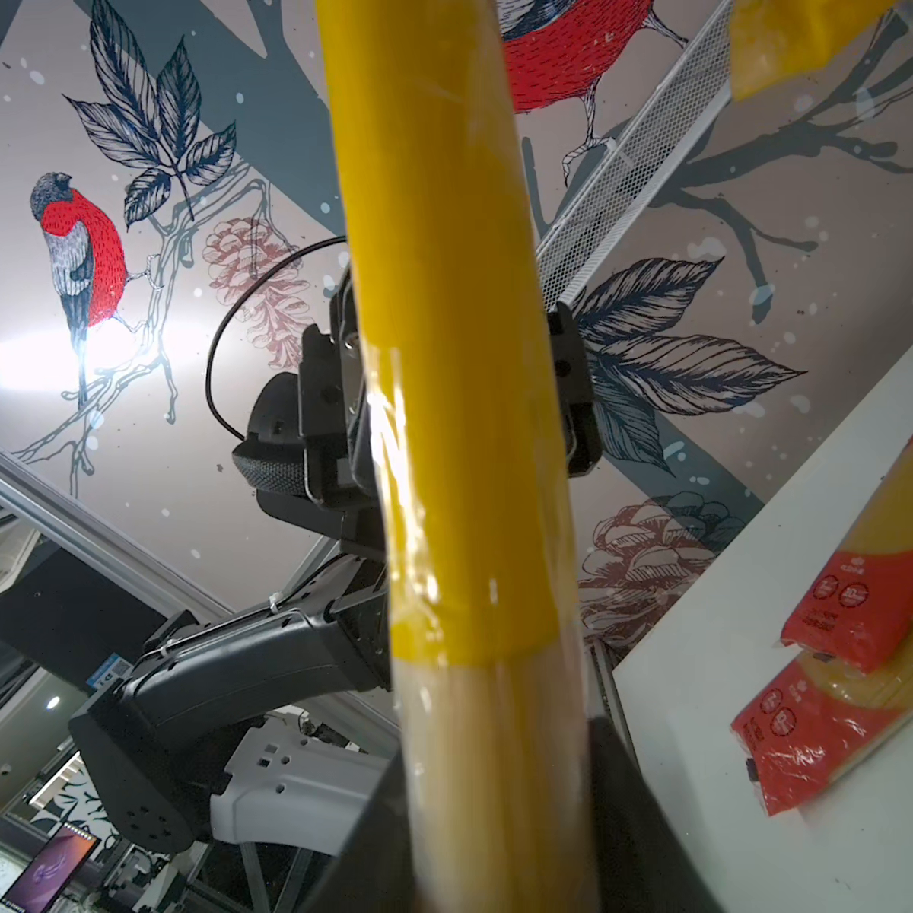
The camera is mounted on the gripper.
what depth is the red pack located at (863, 600) at
[cm] Reply in plain English.
Answer: It's roughly 35.7 centimeters from the lens.
Side offset from my fingertips to the red pack located at (863, 600)? [cm] Reply in plain English.
Answer: That's 25.1 centimeters to the right.
